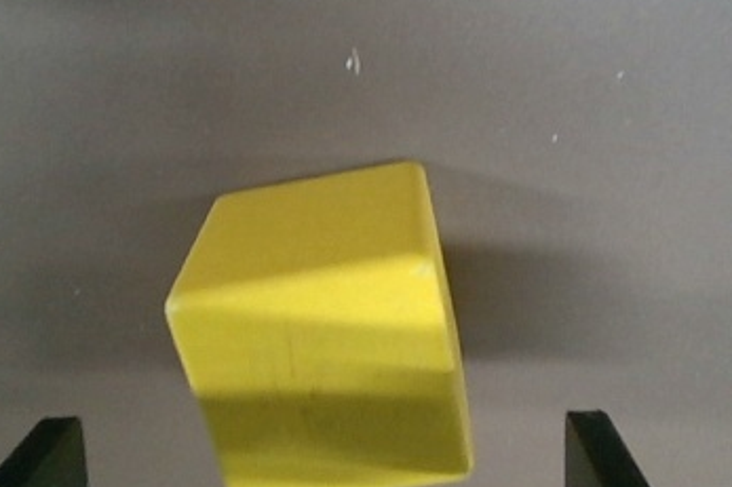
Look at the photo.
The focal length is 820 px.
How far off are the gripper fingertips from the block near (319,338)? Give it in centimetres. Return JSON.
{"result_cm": 3.3}

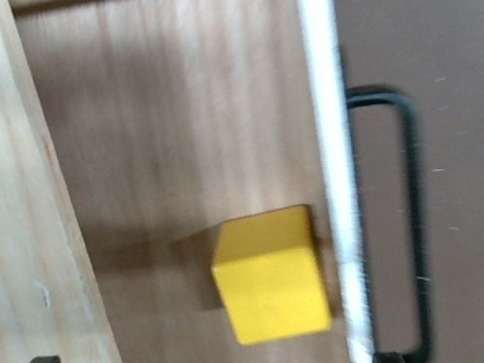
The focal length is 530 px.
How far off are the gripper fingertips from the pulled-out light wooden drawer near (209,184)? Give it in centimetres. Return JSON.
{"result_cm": 13.2}

